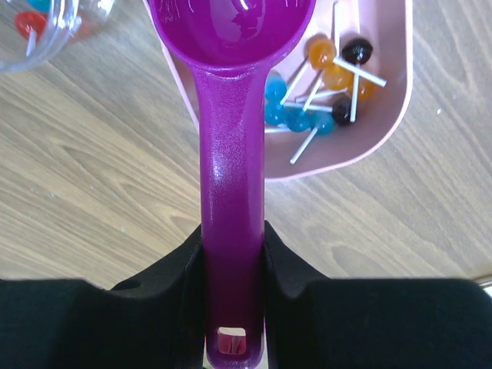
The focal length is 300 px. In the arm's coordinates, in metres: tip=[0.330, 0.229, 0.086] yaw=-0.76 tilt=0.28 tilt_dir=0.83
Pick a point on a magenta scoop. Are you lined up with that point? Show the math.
Magenta scoop: pixel (229, 41)
Spot straight below the gripper: (235, 226)
Offset right in the image ≈ 0.001 m
Offset up in the image ≈ 0.083 m
Image right, in the arm's axes = (cos(yaw), sin(yaw)) = (cos(-0.76), sin(-0.76)) = (0.725, -0.689)
Image up, in the arm's axes = (-sin(yaw), cos(yaw)) = (0.689, 0.725)
Move = offset right * image right + offset up * image up = 0.001 * (0.725, -0.689) + 0.083 * (0.689, 0.725) = (0.058, 0.059) m
Goal = tip + move = (0.330, 0.229) + (0.058, 0.059) = (0.388, 0.288) m
Distance to move = sqrt(0.058^2 + 0.059^2) = 0.083 m
Lined up (within 0.02 m)? 0.083 >= 0.02, so no
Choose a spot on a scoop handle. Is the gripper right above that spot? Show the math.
Scoop handle: pixel (229, 95)
Spot straight below the gripper: (235, 226)
Offset right in the image ≈ 0.001 m
Offset up in the image ≈ 0.071 m
Image right, in the arm's axes = (cos(yaw), sin(yaw)) = (cos(-0.76), sin(-0.76)) = (0.725, -0.689)
Image up, in the arm's axes = (-sin(yaw), cos(yaw)) = (0.689, 0.725)
Move = offset right * image right + offset up * image up = 0.001 * (0.725, -0.689) + 0.071 * (0.689, 0.725) = (0.050, 0.051) m
Goal = tip + move = (0.330, 0.229) + (0.050, 0.051) = (0.380, 0.280) m
Distance to move = sqrt(0.050^2 + 0.051^2) = 0.071 m
Lined up (within 0.02 m)? 0.071 >= 0.02, so no
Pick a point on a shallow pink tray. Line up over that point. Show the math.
Shallow pink tray: pixel (383, 21)
Spot straight below the gripper: (235, 226)
Offset right in the image ≈ 0.078 m
Offset up in the image ≈ 0.083 m
Image right, in the arm's axes = (cos(yaw), sin(yaw)) = (cos(-0.76), sin(-0.76)) = (0.725, -0.689)
Image up, in the arm's axes = (-sin(yaw), cos(yaw)) = (0.689, 0.725)
Move = offset right * image right + offset up * image up = 0.078 * (0.725, -0.689) + 0.083 * (0.689, 0.725) = (0.114, 0.006) m
Goal = tip + move = (0.330, 0.229) + (0.114, 0.006) = (0.444, 0.235) m
Distance to move = sqrt(0.114^2 + 0.006^2) = 0.114 m
Lined up before the move (within 0.02 m)? 0.114 >= 0.02, so no
